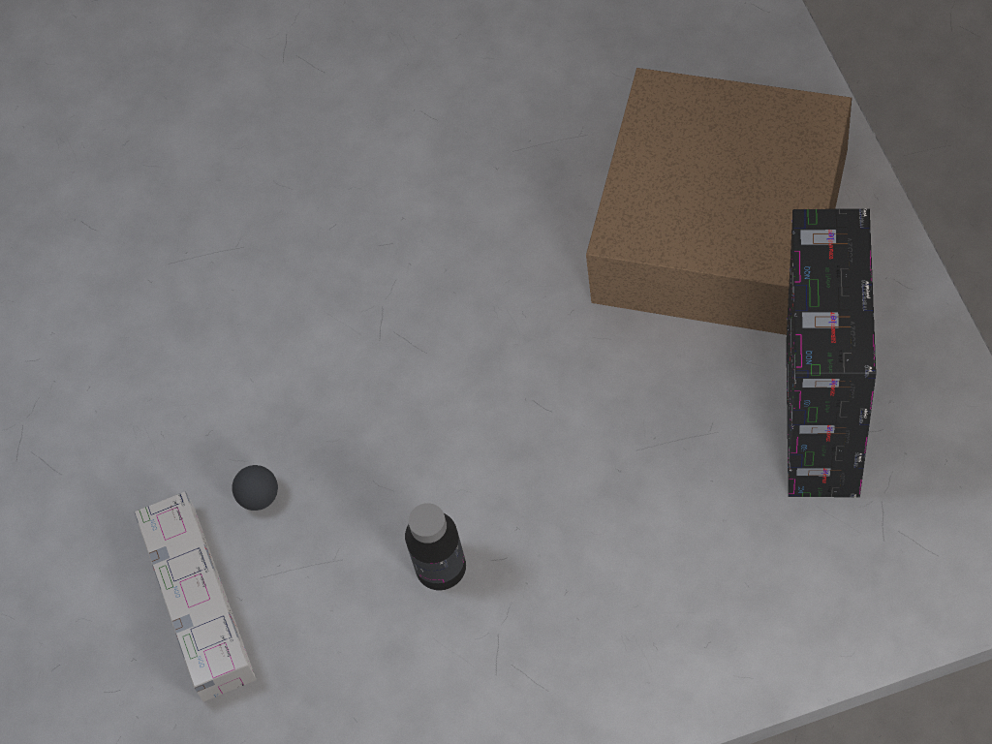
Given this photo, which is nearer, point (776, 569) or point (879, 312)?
point (776, 569)

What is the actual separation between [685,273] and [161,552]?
1.679 ft

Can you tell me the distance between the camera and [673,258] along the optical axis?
1759mm

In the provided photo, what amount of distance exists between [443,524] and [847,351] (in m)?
0.356

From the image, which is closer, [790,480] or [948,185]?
[790,480]

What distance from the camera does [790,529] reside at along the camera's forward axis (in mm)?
1712

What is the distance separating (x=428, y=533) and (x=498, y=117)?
496 mm

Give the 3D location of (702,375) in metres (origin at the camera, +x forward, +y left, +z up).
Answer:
(1.794, -0.184, -0.003)

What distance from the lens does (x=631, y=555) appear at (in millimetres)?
1715

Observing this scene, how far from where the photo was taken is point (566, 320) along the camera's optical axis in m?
1.836

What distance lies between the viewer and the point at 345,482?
1.776m

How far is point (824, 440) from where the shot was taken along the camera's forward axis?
64.26 inches

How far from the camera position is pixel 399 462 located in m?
1.781

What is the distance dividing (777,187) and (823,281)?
0.227 m

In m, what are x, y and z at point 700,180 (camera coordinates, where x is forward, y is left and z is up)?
(1.796, -0.182, 0.170)

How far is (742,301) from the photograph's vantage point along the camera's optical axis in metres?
1.774

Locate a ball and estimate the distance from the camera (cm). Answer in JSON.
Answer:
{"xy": [255, 487], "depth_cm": 174.1}

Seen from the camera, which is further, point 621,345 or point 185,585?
point 621,345
